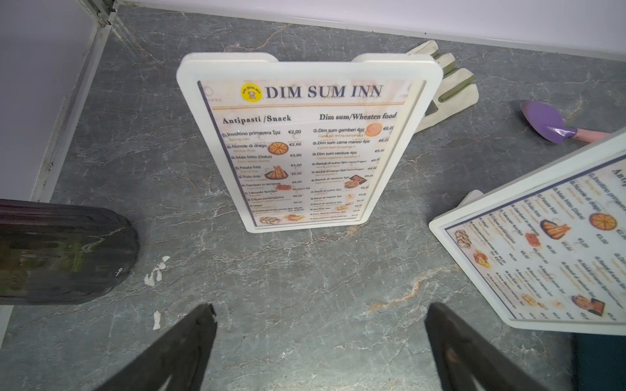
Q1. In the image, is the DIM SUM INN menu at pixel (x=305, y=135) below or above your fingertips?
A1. Above.

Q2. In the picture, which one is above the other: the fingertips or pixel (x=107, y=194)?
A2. Pixel (x=107, y=194).

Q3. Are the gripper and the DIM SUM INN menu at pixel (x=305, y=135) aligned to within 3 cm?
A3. No.

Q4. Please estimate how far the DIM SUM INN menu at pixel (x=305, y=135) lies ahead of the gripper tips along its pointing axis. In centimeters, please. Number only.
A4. 11.2

